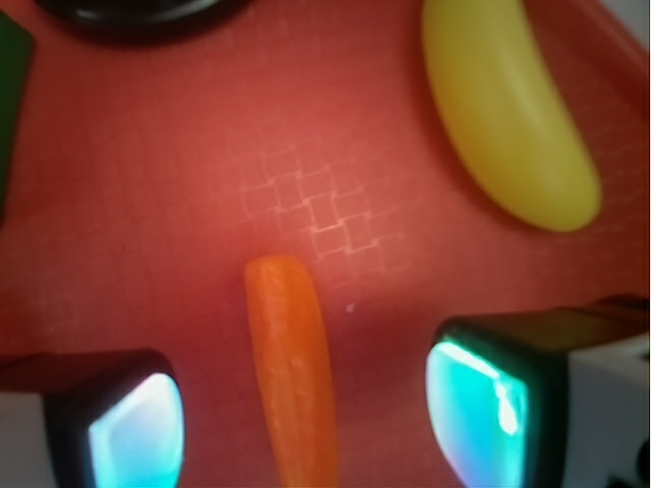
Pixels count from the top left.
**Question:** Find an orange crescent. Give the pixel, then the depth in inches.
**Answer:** [293, 376], 3.3 inches

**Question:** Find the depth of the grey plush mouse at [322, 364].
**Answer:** not in the image

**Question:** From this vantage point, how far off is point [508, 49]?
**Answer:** 3.4 inches

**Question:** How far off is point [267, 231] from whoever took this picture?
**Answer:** 4.1 inches

